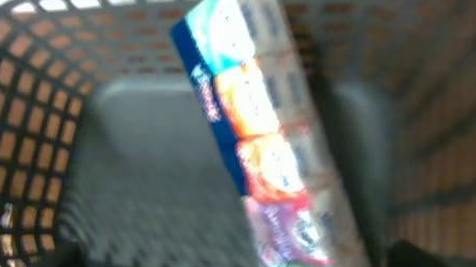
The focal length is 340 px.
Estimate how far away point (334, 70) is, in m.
0.347
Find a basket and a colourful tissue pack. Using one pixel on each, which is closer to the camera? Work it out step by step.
Basket: pixel (61, 155), depth: about 40.8 cm
Colourful tissue pack: pixel (232, 39), depth: about 23.8 cm
Depths: 23.8 < 40.8
Answer: colourful tissue pack
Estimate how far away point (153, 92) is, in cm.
42.1
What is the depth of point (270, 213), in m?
0.265
